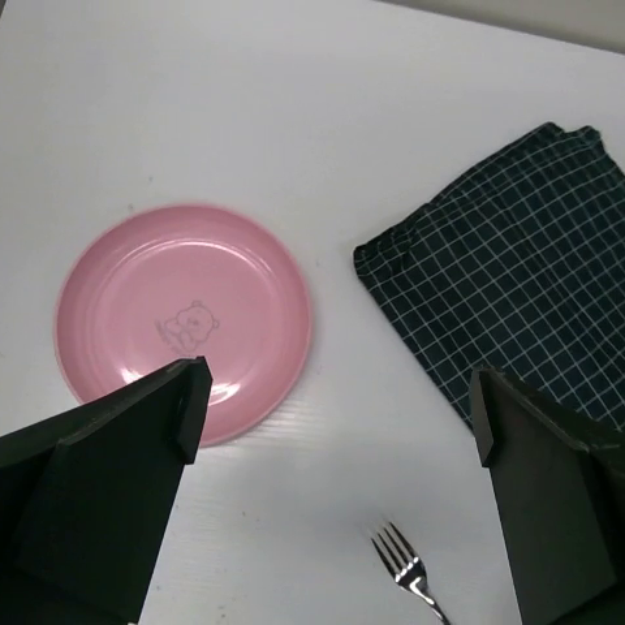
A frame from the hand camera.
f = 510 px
Operator: For the fork, what's the left/right correction for the gripper?
Robot: Right: 4.1 centimetres
Operator: How far are you from the pink plate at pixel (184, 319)? Measure from the fingertips.
Robot: Roughly 31.0 centimetres
Operator: What's the distance from my viewpoint to the fork?
Robot: Roughly 40.9 centimetres
